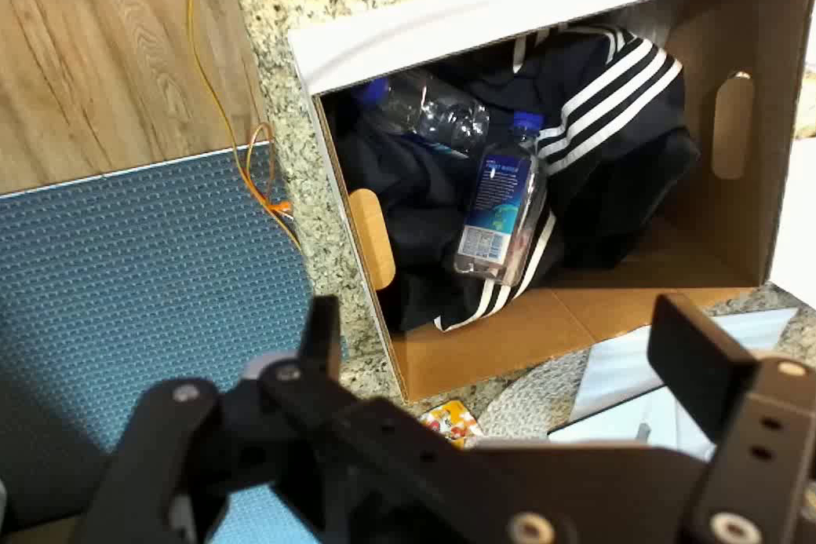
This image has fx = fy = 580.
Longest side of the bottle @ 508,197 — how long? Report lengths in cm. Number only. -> 16.3
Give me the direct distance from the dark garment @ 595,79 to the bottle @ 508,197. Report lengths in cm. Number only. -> 12.7
